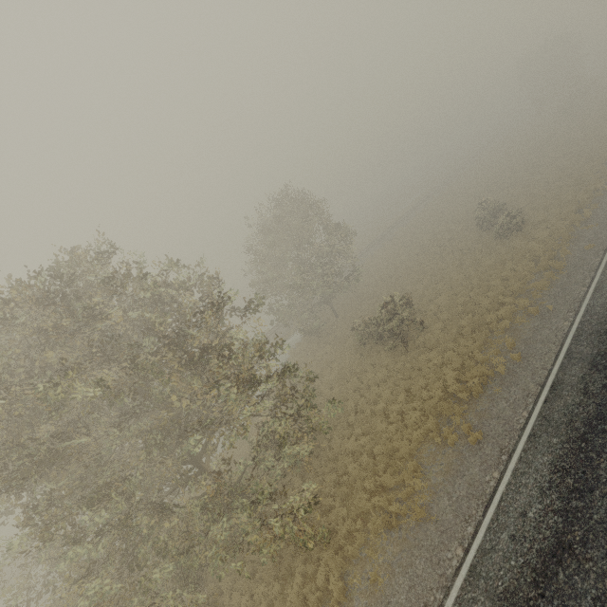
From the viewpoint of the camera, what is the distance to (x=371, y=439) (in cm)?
1608

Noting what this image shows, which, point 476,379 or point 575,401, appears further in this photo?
point 476,379

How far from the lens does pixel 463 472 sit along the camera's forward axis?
11891 millimetres

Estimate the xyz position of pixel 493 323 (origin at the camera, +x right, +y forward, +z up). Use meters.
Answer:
(11.02, 17.59, -1.18)

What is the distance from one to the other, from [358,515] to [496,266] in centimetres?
1922

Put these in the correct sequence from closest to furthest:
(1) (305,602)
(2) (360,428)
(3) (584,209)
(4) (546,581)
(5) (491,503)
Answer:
(4) (546,581), (5) (491,503), (1) (305,602), (2) (360,428), (3) (584,209)

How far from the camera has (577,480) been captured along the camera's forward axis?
31.2 ft

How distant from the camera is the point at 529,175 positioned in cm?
3494

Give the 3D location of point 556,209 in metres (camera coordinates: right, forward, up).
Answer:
(21.12, 25.36, 7.89)

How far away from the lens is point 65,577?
913 cm

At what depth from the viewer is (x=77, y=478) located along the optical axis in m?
9.87

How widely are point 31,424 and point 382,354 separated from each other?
60.5ft

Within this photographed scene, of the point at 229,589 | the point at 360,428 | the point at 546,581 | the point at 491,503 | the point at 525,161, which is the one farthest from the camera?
the point at 525,161

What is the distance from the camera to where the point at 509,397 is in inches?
529

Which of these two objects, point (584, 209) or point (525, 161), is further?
point (525, 161)

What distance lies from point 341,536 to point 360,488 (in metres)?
2.01

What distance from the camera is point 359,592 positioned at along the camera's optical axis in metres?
10.5

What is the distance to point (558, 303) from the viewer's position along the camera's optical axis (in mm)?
16516

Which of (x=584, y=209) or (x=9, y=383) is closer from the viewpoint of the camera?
(x=9, y=383)

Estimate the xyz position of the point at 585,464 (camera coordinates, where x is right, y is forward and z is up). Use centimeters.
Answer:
(904, 972, -515)
